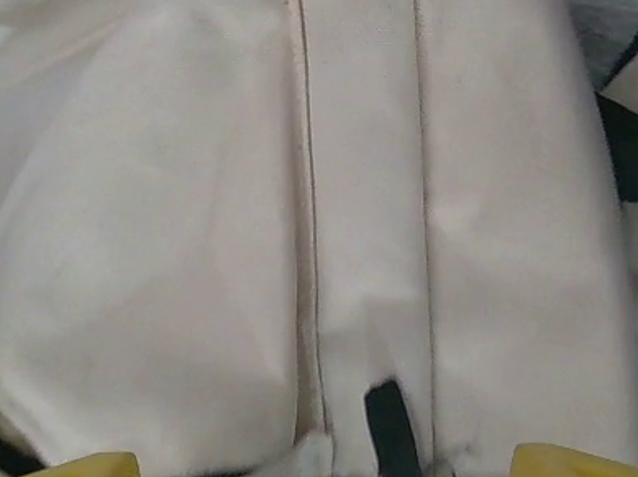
[request] Which is farther away in this picture, point column 461, row 89 or point column 250, row 102?
[reply] point column 250, row 102
[request] Say the depth of the student bag at column 202, row 171. Measure in inches.
[reply] 7.2
[request] Camera-to-point column 94, row 415 range? Measure in inches.
[reply] 7.1
[request] Determine whether point column 156, row 215 is positioned farther from the camera than point column 597, row 436. Write 1 for yes and 0 for no.
[reply] 1
[request] From the camera, how far is point column 246, row 404? Measure in inches.
[reply] 6.6
